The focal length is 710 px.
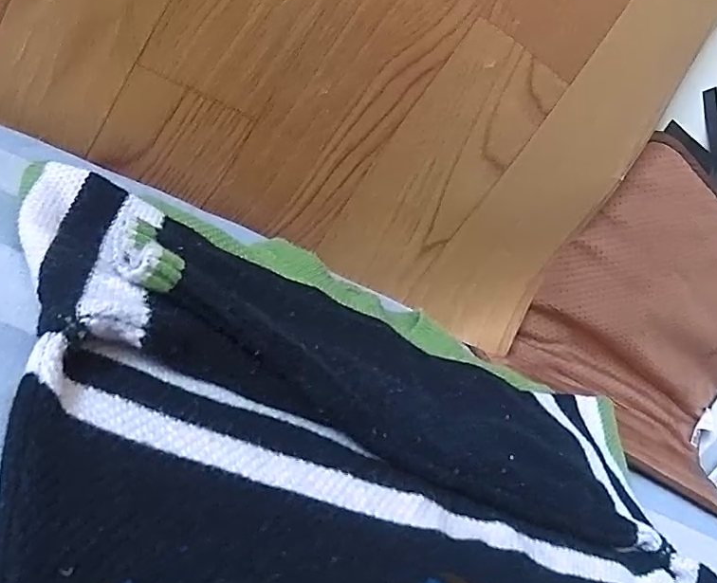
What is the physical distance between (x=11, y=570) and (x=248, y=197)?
0.360 metres

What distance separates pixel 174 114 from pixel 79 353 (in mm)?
249

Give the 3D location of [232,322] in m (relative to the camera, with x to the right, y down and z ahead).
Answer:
(-0.045, 0.011, 0.252)

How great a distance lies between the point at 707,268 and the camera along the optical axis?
62.7cm

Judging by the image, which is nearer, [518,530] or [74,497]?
[74,497]

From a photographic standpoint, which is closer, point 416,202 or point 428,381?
point 428,381

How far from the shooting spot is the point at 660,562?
0.343 meters

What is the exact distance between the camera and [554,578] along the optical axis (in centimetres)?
27.7

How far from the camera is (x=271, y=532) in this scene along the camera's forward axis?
7.86 inches

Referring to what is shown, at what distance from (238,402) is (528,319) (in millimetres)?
388

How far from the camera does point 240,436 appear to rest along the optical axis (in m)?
0.230

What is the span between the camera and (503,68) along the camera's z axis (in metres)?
0.471

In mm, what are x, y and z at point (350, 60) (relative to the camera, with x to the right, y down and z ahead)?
(-3, -152, 446)

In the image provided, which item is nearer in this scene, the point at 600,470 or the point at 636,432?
the point at 600,470

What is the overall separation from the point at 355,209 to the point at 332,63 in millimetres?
109

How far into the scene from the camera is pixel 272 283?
0.327 metres

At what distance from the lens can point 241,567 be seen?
7.09 inches

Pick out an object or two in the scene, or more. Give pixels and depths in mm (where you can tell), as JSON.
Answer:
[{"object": "orange mesh cushion", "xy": [652, 277]}, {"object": "small black knitted sweater", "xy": [273, 533], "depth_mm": 200}]
